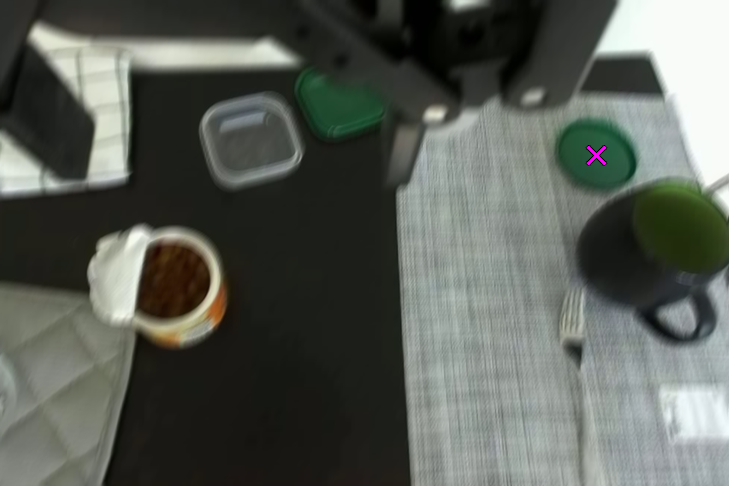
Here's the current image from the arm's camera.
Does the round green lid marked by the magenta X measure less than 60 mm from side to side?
No
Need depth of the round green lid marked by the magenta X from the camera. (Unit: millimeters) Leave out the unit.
593
